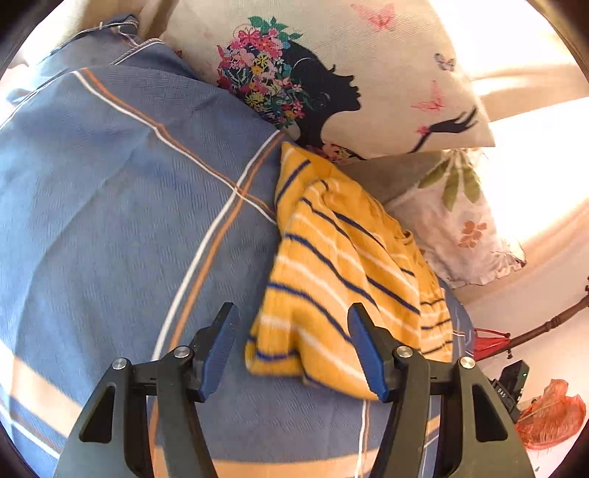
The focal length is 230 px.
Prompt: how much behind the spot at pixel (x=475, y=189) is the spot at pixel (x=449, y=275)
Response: Close to 20.9 cm.

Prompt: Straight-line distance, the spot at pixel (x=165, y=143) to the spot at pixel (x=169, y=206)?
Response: roughly 5.7 cm

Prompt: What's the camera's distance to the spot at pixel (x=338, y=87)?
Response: Roughly 17.6 cm from the viewpoint.

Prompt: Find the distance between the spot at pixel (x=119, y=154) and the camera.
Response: Around 11.5 cm.

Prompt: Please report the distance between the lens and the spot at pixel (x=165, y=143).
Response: 14.3 cm from the camera.

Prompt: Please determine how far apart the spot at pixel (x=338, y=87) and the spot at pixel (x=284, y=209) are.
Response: Straight line: 13.4 cm.

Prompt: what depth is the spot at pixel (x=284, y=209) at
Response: The spot at pixel (x=284, y=209) sits about 18.7 cm away.

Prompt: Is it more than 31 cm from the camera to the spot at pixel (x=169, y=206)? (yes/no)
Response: No

